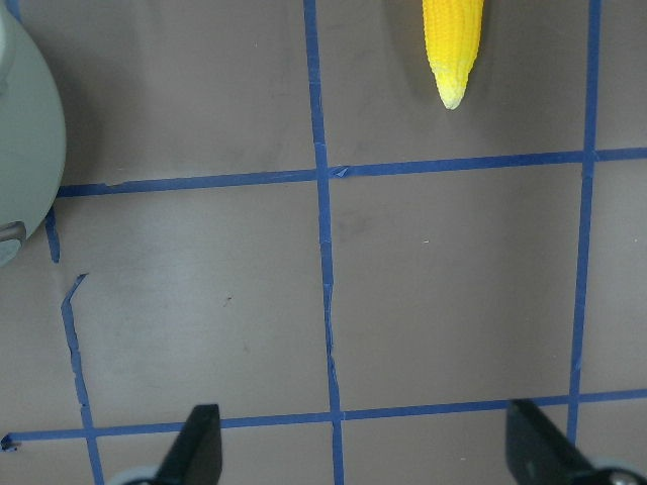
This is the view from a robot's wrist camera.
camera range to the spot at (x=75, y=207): 41.3 centimetres
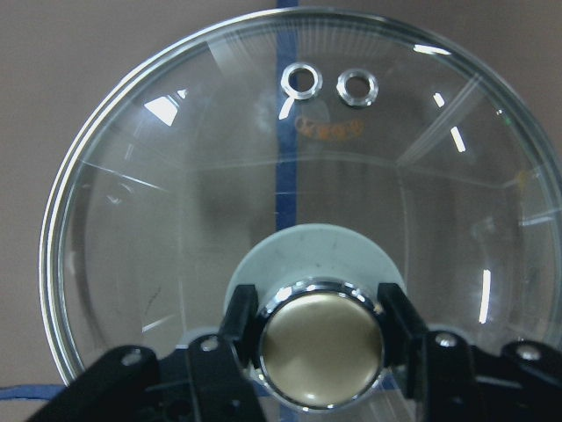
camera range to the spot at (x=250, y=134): 18.3 centimetres
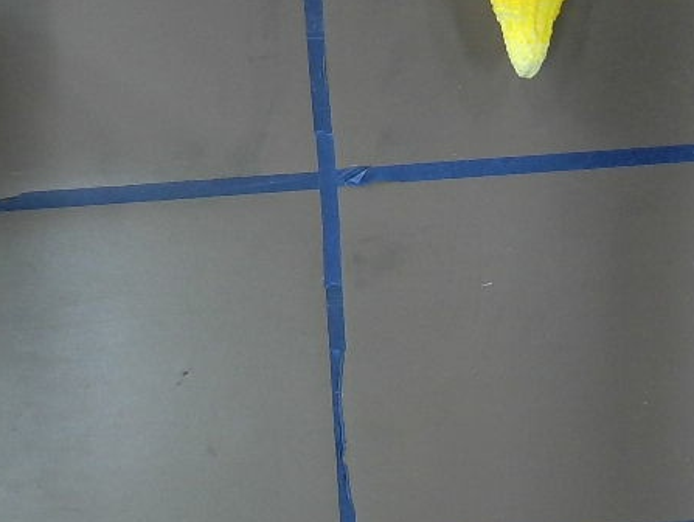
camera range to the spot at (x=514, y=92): 40.7 centimetres
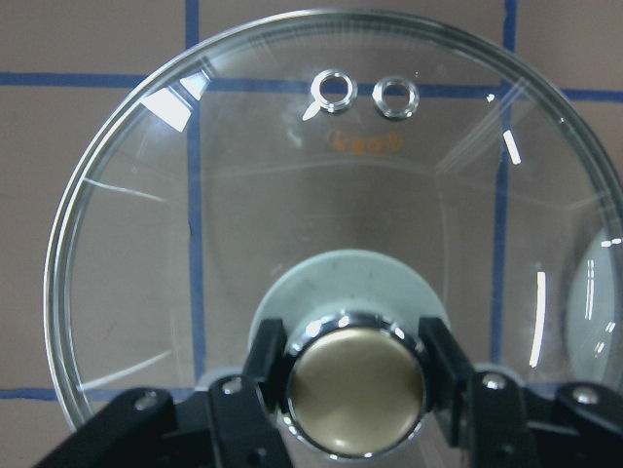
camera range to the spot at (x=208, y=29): 35.3 centimetres
